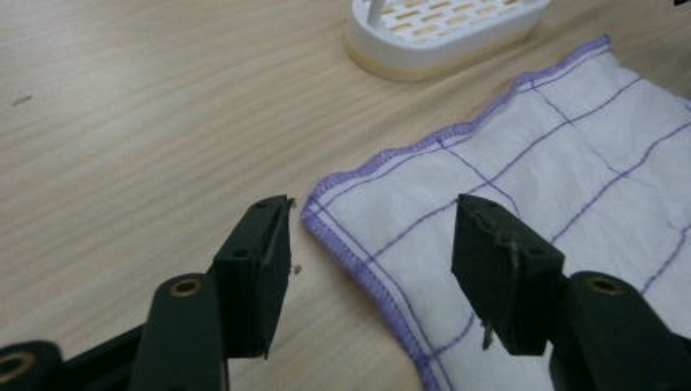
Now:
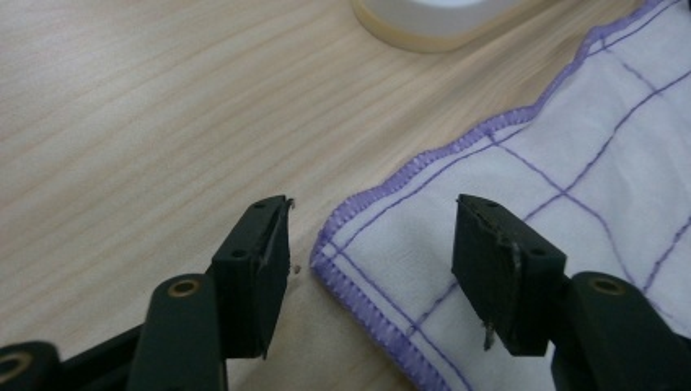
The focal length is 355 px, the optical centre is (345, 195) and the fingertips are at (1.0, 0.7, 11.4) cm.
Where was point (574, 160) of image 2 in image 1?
[499, 161]
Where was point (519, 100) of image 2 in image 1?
[465, 119]
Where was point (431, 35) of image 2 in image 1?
[401, 68]
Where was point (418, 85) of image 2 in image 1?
[390, 104]
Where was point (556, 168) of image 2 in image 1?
[485, 166]
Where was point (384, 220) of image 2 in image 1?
[357, 191]
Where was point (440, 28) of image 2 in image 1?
[409, 63]
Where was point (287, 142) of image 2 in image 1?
[288, 136]
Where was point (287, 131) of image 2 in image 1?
[289, 128]
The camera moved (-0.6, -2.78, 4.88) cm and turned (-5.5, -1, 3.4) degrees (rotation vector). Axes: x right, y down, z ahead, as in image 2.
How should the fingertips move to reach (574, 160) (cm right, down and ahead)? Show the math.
In image 1: (499, 161)
Lens distortion: small
Corrected for the turn = (499, 161) rotated by (5.5, 1, -3.4) degrees = (505, 116)
Disparity in x = 505 - 574 = -69 px
Pixels from centre = 505 - 345 = 160 px
Depth = (focal length * move right - pixels from centre * move ahead) / disparity = (355 * (-0.6) - 160 * 4.88) / (-69) = (-213 - 780.8) / (-69) = -993.8 / (-69) = 14.4 cm
Right of the camera = (x - centre x) * depth / focal length = (574 - 345) * 14.4 / 355 = 9.3 cm
Down from the camera = (y - centre y) * depth / focal length = (160 - 195) * 14.4 / 355 = -1.4 cm
From the fingertips = (right, down, depth) - fingertips = (9.3, -1.4, 14.4) - (1.0, 0.7, 11.4) = (8.3, -2.1, 3.0) cm
Would closing now pinch that exact spot? no
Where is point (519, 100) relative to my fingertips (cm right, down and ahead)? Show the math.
In image 1: (465, 119)
Lens distortion: small
Corrected for the turn = (465, 119) rotated by (5.5, 1, -3.4) degrees = (469, 74)
Disparity in x = 469 - 519 = -50 px
Pixels from centre = 469 - 345 = 124 px
Depth = (focal length * move right - pixels from centre * move ahead) / disparity = (355 * (-0.6) - 124 * 4.88) / (-50) = (-213 - 605.12) / (-50) = -818.12 / (-50) = 16.4 cm
Right of the camera = (x - centre x) * depth / focal length = (519 - 345) * 16.4 / 355 = 8.0 cm
Down from the camera = (y - centre y) * depth / focal length = (100 - 195) * 16.4 / 355 = -4.4 cm
From the fingertips = (right, down, depth) - fingertips = (8.0, -4.4, 16.4) - (1.0, 0.7, 11.4) = (7.0, -5.1, 5.0) cm
Would closing now pinch that exact spot? no
